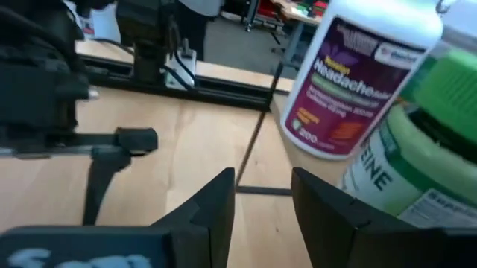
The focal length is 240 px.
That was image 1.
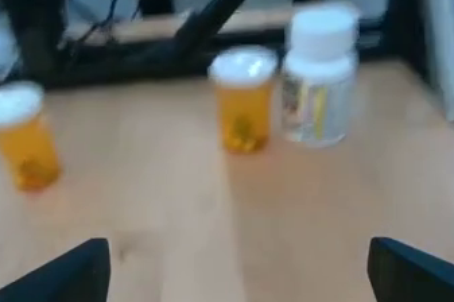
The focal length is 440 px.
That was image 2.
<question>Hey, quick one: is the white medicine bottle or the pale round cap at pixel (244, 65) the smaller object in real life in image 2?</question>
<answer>the pale round cap</answer>
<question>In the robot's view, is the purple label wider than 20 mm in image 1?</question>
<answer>yep</answer>
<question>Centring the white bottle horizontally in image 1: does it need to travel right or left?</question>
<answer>left</answer>
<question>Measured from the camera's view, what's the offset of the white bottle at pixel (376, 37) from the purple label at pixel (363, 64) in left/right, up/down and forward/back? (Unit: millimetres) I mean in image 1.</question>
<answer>3 mm to the right, 12 mm up and 8 mm back</answer>
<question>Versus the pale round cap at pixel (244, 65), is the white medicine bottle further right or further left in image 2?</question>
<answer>right</answer>
